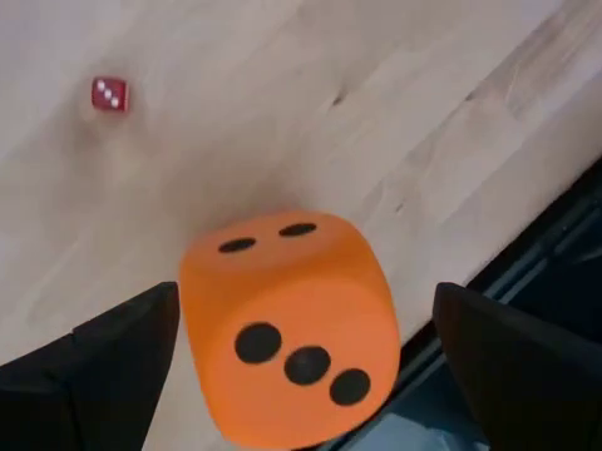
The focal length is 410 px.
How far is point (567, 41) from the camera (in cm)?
22.3
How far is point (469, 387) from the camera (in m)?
0.091
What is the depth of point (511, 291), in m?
0.266
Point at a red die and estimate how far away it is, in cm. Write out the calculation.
Pixel: (108, 88)
Opposite edges: (92, 93), (127, 93)
Apparent span = 127 - 92 = 35 px
Physical span ≈ 1.4 cm
Distance from the camera = focal length * physical span / apparent span = 410 * 1.4 / 35 = 16.4 cm
